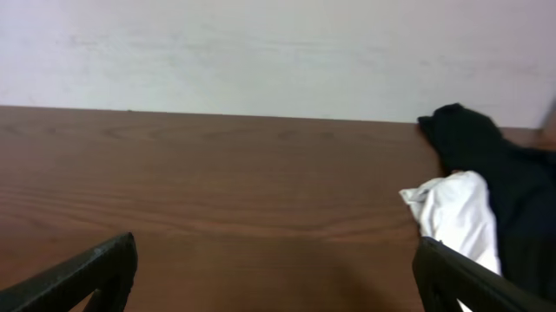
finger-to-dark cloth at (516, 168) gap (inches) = 17
